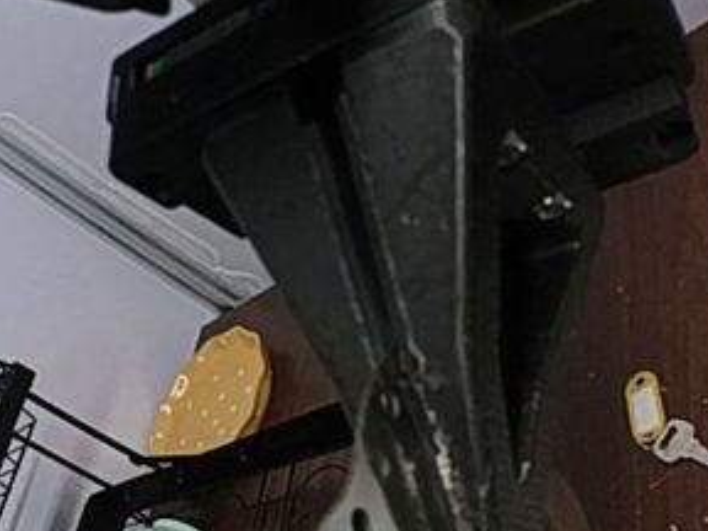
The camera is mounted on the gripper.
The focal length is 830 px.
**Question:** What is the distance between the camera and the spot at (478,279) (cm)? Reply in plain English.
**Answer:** Seen from the camera, the spot at (478,279) lies at a depth of 10.9cm.

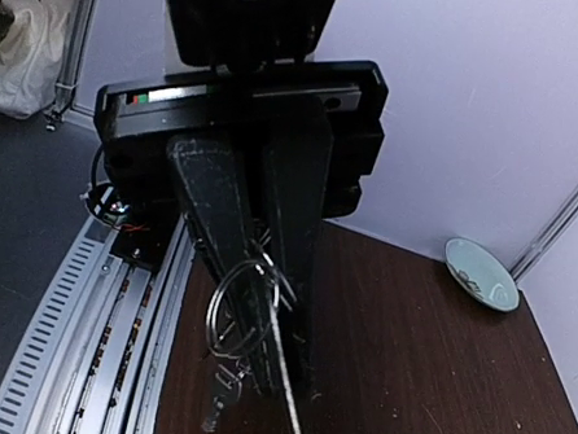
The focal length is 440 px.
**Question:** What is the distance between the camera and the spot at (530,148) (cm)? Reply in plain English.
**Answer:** Seen from the camera, the spot at (530,148) lies at a depth of 75.7cm.

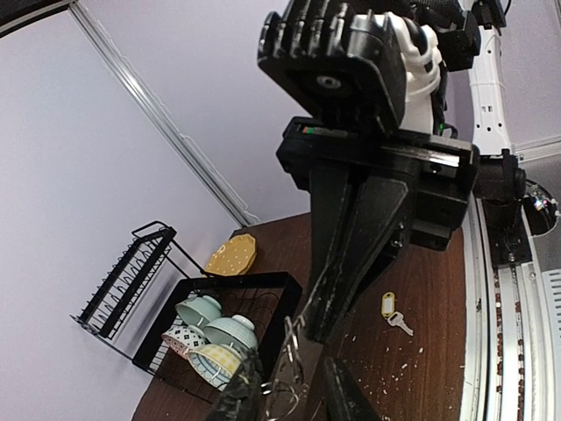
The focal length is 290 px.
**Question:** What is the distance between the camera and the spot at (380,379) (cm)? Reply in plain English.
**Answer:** Seen from the camera, the spot at (380,379) lies at a depth of 37.0cm.

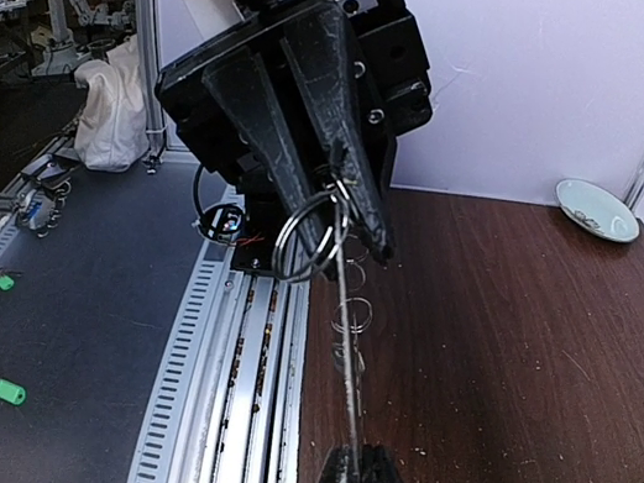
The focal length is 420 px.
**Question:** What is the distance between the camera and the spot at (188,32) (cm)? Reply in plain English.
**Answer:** Seen from the camera, the spot at (188,32) lies at a depth of 62.8cm.

